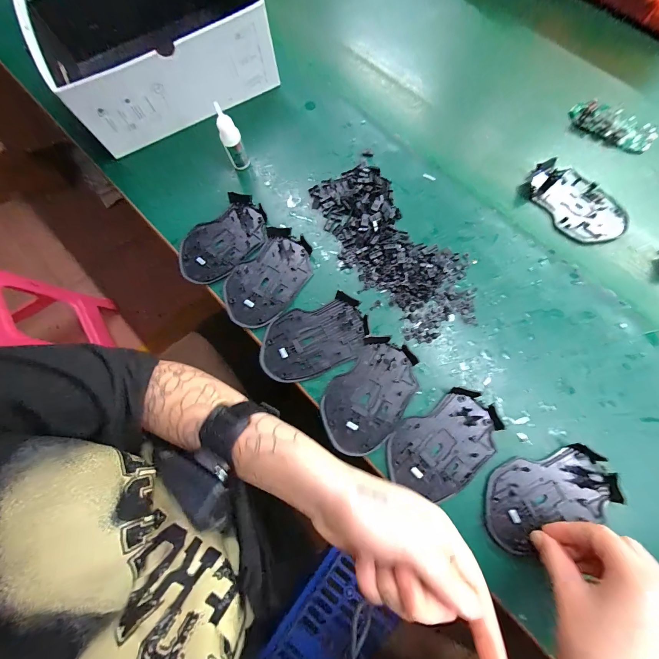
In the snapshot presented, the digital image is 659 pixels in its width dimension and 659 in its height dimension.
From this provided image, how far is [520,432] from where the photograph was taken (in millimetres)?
288

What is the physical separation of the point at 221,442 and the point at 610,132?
0.565m

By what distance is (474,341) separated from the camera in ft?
1.022

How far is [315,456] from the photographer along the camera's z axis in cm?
22.6

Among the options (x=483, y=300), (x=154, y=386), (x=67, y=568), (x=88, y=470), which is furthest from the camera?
(x=483, y=300)

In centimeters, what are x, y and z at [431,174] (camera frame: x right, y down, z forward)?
(12.3, -18.7, 36.8)

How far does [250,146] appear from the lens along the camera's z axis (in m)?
0.392

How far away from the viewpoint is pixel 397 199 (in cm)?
35.4

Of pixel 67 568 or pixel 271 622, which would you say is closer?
pixel 67 568

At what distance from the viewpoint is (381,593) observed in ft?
0.639

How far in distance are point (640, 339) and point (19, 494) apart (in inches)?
20.20

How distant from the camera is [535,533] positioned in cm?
26.0

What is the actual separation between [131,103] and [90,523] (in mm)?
413

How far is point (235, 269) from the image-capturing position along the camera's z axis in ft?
1.126

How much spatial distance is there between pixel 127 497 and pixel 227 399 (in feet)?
0.319

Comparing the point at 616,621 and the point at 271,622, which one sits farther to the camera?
the point at 271,622

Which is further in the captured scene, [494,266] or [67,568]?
[494,266]

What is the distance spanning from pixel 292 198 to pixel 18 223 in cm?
142.4

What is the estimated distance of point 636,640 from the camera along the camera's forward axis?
0.557ft

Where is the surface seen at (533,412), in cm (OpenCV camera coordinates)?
(19.8, 8.0, 29.3)

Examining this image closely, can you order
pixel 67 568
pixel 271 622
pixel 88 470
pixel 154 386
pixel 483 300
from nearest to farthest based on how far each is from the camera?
1. pixel 67 568
2. pixel 88 470
3. pixel 154 386
4. pixel 483 300
5. pixel 271 622

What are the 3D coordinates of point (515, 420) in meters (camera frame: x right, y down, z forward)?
(0.179, 0.087, 0.291)

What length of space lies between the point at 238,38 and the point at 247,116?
8.0cm
